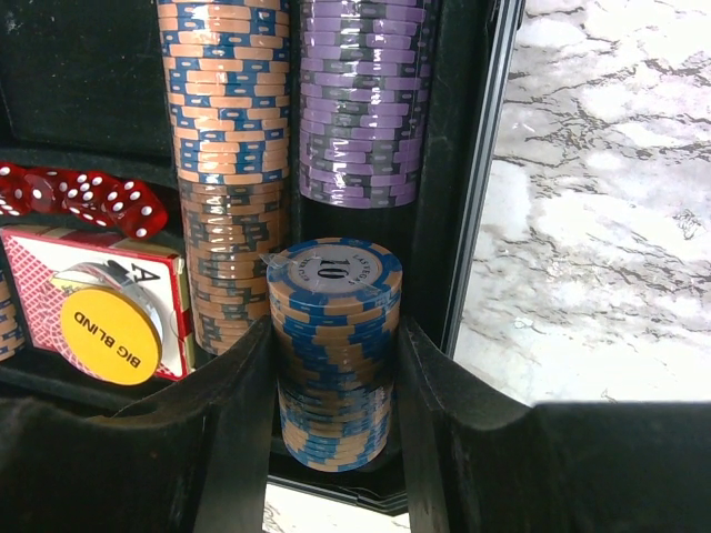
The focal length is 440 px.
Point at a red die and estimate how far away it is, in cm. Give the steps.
Position in the image: (134, 208)
Opposite edges: (119, 187), (155, 235)
Size in the image = sqrt((155 - 119)^2 + (235 - 187)^2) = 60 px
True size: about 2.3 cm
Distance from the camera = focal length * true size / size in the image = 440 * 2.3 / 60 = 16.9 cm
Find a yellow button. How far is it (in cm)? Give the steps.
Position in the image: (109, 333)
Opposite edges: (66, 299), (155, 370)
Size in the image = sqrt((155 - 66)^2 + (370 - 299)^2) = 114 px
True size: about 4.8 cm
Distance from the camera = focal length * true size / size in the image = 440 * 4.8 / 114 = 18.5 cm
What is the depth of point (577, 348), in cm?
18.3
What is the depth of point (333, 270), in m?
0.127
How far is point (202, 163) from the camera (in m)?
0.137
